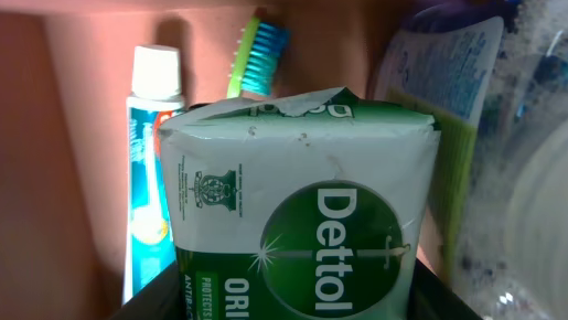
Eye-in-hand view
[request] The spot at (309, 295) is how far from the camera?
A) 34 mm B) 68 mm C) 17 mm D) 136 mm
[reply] B)
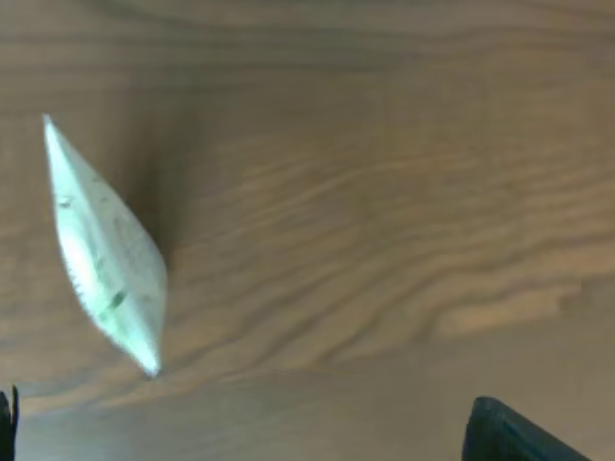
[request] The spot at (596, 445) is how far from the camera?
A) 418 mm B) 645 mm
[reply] A)
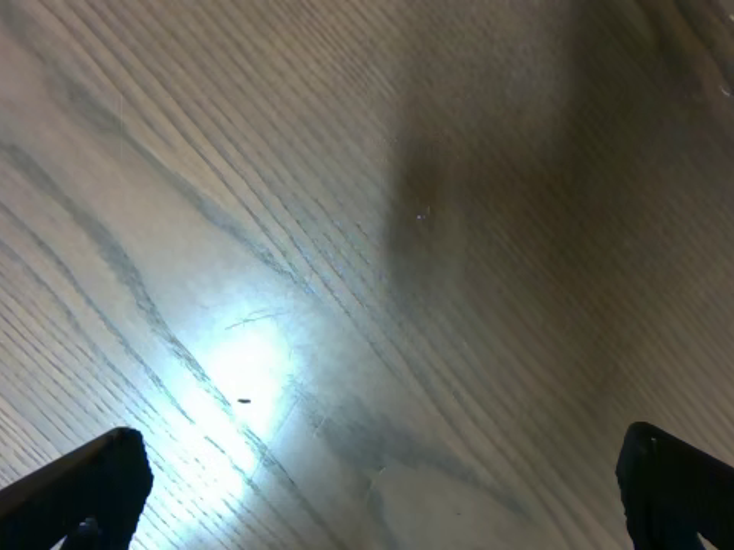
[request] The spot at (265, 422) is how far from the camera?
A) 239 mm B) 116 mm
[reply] A)
